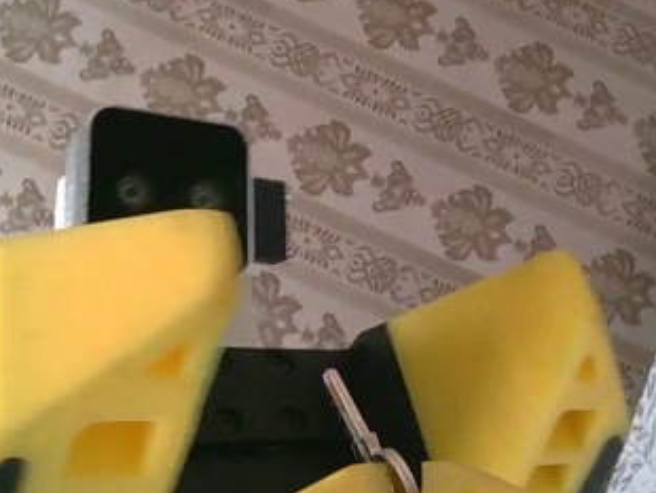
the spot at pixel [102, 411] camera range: 105mm.
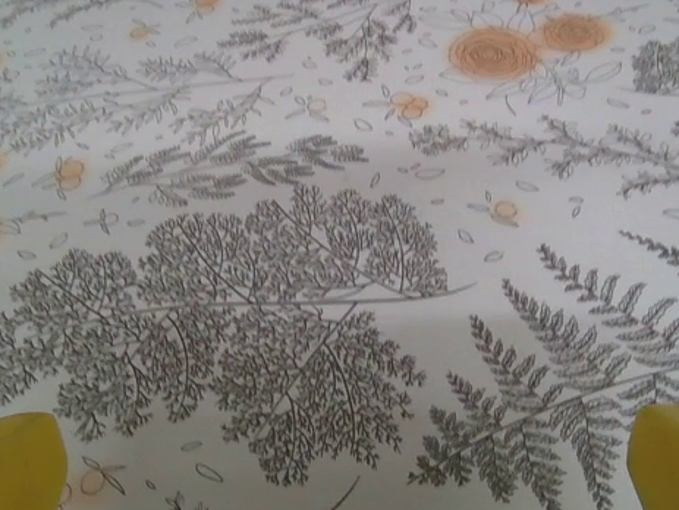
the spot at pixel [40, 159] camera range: 242mm.
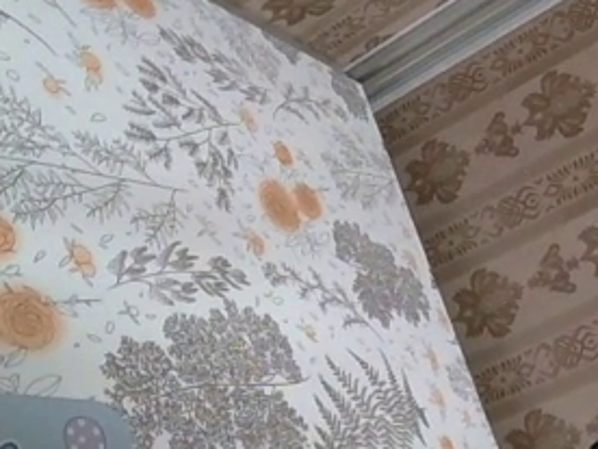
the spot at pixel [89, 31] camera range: 518mm.
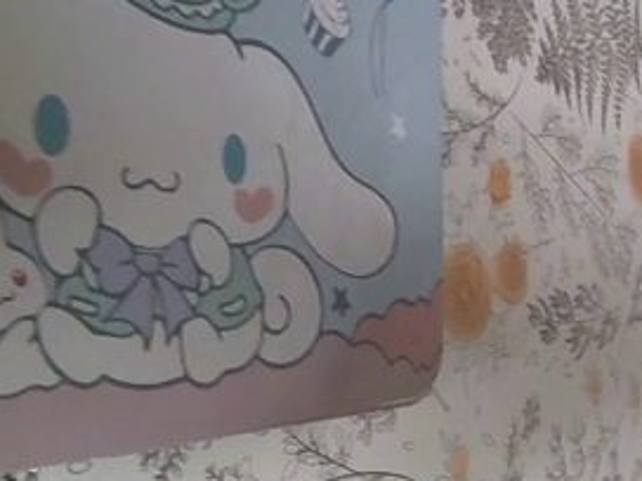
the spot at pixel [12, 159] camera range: 125mm.
